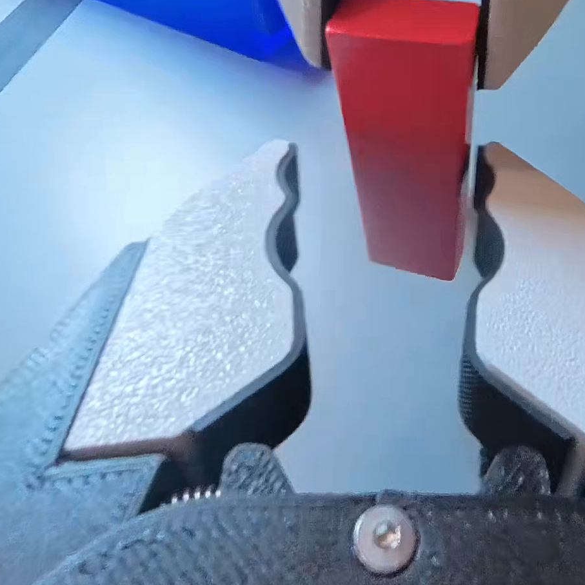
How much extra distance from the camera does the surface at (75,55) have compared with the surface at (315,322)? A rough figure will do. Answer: 0.14 meters
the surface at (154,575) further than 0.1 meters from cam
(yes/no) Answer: no
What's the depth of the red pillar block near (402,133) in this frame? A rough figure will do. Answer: 0.11 meters
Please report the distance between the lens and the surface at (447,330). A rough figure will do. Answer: 0.21 meters
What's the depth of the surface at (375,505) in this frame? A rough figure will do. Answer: 0.06 meters
